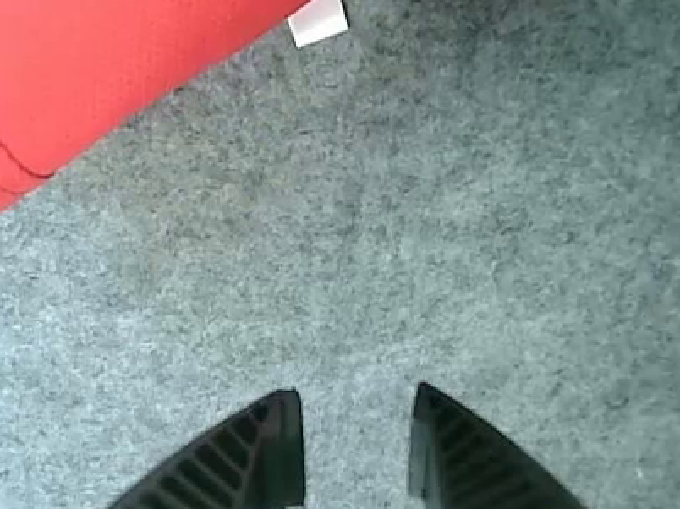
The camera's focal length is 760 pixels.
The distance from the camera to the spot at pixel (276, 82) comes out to 7.8 inches.
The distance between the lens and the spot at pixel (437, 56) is 7.8 inches.
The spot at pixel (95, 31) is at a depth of 5.7 inches.
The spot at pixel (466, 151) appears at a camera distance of 8.0 inches.
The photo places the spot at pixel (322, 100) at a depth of 7.9 inches.
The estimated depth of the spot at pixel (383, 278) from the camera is 8.4 inches.
